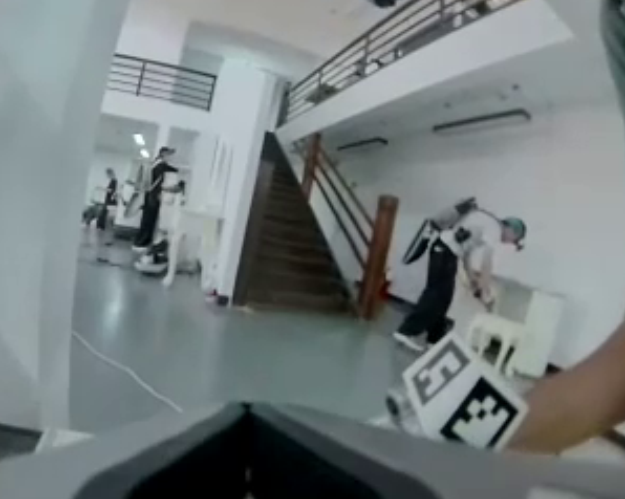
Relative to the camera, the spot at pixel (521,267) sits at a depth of 10.3 feet.
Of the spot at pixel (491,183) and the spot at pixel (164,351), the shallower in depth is the spot at pixel (164,351).
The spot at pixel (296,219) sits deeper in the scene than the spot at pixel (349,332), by 4.2 feet.
